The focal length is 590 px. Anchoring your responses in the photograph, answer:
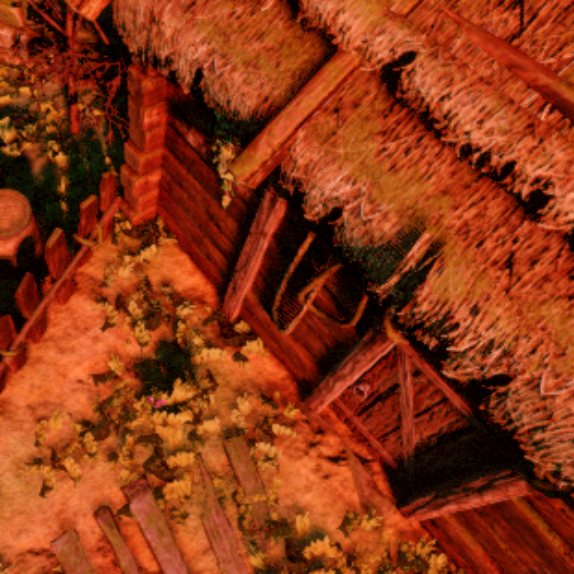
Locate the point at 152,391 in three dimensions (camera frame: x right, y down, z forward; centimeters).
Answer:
(-148, 110, 634)

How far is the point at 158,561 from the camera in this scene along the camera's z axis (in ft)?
19.2

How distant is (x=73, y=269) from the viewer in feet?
20.0

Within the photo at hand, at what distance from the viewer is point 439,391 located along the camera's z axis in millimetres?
5305

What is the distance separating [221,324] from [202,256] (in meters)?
0.85

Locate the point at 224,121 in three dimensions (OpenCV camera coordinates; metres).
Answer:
(-0.56, -1.45, 5.01)

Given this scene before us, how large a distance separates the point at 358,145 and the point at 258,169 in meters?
0.67

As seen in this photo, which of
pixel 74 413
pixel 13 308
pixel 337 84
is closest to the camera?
pixel 337 84

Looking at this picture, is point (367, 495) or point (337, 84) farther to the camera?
point (367, 495)

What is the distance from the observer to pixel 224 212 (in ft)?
20.0

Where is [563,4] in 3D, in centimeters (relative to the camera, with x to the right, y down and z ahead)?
(154, -163, 354)

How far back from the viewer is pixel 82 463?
607 centimetres

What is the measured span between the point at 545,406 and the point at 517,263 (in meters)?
0.83

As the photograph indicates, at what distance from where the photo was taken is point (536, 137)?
3461 mm

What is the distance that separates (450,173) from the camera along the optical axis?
12.4ft

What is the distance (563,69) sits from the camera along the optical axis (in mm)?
3551

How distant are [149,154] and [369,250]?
3.17 metres

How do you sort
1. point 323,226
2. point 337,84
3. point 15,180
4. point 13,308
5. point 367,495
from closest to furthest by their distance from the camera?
1. point 337,84
2. point 323,226
3. point 13,308
4. point 367,495
5. point 15,180

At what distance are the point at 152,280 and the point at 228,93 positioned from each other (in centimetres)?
349

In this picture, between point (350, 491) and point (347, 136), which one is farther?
point (350, 491)

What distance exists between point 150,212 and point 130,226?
0.32m

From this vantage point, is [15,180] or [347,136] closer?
[347,136]

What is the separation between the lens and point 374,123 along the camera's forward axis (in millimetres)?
3893
